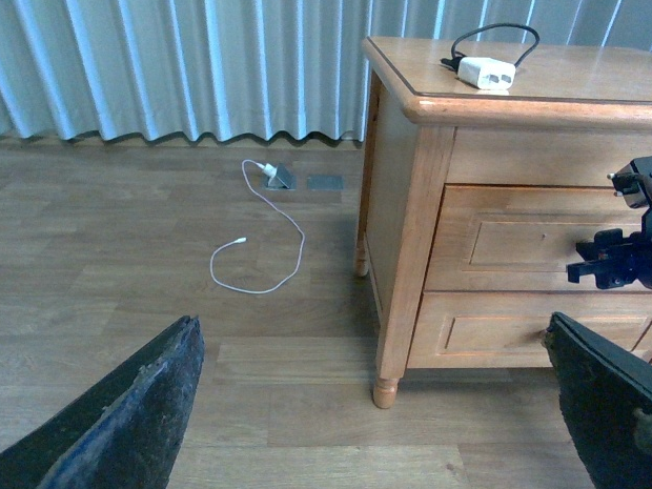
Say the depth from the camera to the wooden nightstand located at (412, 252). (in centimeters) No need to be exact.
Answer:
50 centimeters
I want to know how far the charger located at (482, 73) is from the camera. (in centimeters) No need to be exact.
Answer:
41 centimeters
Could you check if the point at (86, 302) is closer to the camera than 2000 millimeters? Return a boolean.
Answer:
True
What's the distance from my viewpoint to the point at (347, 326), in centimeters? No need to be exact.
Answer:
87 centimeters
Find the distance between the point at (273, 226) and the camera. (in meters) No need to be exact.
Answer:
1.21 meters
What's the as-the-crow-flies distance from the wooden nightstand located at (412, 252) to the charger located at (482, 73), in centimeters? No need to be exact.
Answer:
21 centimeters
